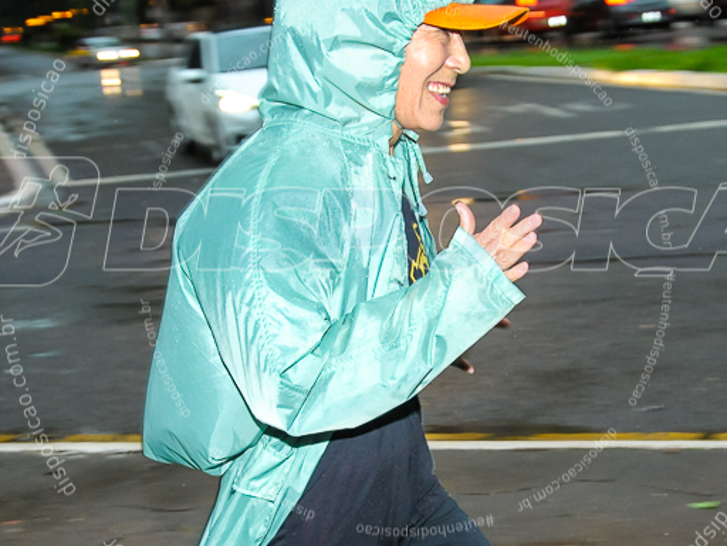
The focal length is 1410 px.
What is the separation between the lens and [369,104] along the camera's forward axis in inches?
96.0

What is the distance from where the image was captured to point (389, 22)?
94.7 inches

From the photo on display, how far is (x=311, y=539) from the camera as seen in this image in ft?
7.98

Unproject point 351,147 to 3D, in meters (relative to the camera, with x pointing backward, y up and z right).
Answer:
(-2.43, 0.22, -0.02)

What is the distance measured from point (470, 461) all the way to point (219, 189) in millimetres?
3838

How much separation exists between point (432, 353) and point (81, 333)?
736 centimetres

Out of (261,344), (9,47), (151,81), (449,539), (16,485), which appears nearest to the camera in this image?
(261,344)

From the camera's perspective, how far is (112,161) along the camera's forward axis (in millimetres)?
19862

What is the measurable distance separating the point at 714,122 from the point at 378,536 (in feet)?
50.9

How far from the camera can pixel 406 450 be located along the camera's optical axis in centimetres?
255

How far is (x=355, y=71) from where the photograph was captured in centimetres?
241

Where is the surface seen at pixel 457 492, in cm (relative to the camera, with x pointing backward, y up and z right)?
(-563, -88, 38)

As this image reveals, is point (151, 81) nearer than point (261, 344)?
No

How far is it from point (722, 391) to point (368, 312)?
4956mm

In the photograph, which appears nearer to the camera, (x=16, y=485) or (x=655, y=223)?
(x=16, y=485)

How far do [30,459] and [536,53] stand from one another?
88.6ft

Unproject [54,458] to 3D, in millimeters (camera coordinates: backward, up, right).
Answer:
(-6575, -859, -1430)

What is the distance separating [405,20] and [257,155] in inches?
13.6

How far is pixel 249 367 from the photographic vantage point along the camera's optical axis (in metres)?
2.19

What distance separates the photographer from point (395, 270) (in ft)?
8.01

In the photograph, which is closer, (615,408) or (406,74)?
(406,74)

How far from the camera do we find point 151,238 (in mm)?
13371

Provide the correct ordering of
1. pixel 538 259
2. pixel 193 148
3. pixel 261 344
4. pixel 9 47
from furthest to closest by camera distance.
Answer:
pixel 9 47
pixel 193 148
pixel 538 259
pixel 261 344
